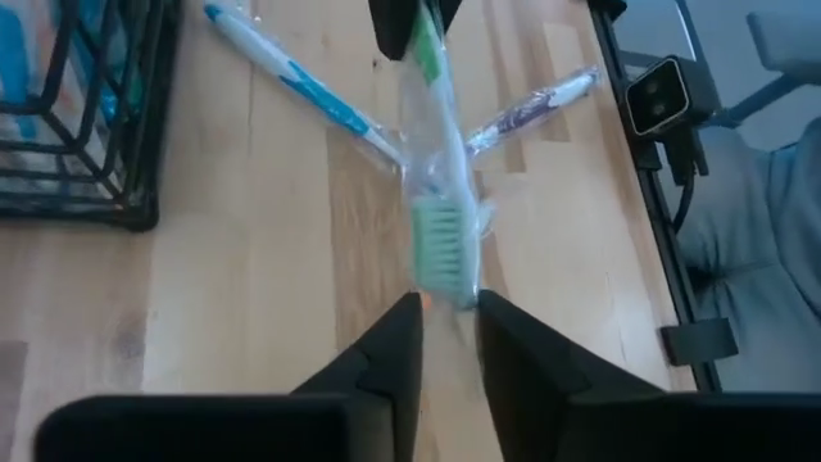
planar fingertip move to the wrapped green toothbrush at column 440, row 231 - 3 millimeters left and 20 millimeters up
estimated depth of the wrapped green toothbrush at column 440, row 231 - 104 millimeters
